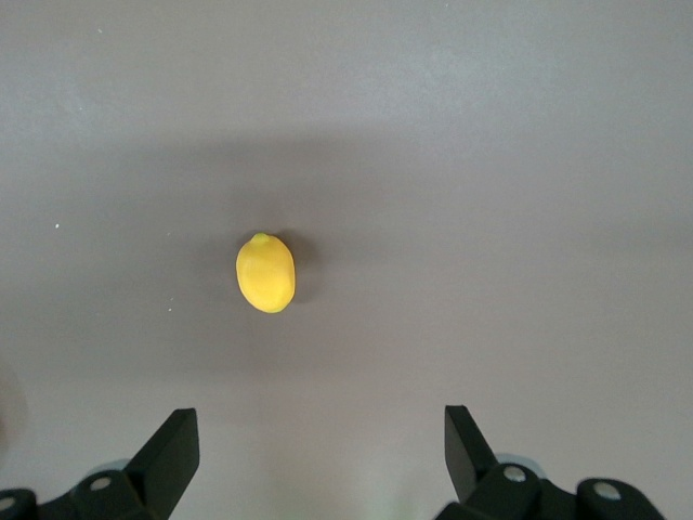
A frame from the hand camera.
1. Estimate depth: the spot at pixel (518, 251). Use mm. A rough figure will do. Answer in a sentence.
The camera sees the spot at pixel (518, 251) at a depth of 479 millimeters.
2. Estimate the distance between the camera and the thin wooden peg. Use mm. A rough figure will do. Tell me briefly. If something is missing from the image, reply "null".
null
3. Check whether the distance from the camera to the spot at pixel (87, 100) exceeds 200 millimeters. Yes or no?
yes
